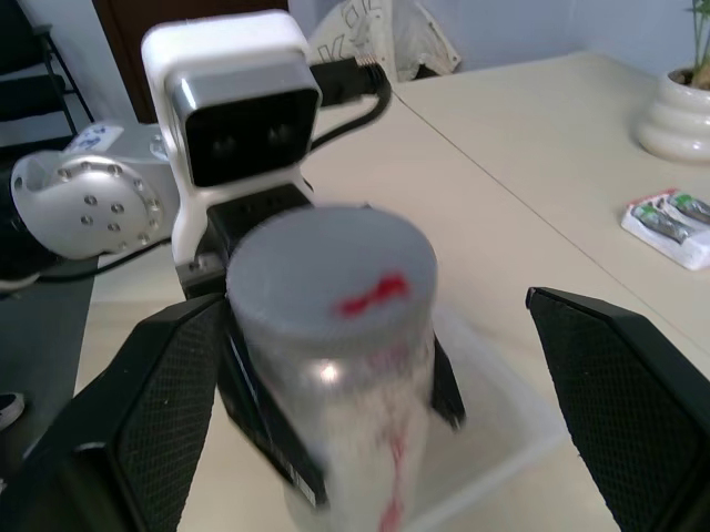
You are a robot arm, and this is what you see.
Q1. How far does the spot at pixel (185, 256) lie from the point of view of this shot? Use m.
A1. Roughly 0.178 m from the viewpoint.

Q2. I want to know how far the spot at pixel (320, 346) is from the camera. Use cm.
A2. Somewhere near 9.1 cm.

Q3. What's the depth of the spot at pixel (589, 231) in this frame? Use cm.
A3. That's 39.8 cm.

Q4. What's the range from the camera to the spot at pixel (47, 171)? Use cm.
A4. Its depth is about 21.1 cm.

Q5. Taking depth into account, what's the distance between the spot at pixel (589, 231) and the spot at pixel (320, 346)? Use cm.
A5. Approximately 38.4 cm.

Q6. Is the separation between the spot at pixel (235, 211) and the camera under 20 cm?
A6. Yep.

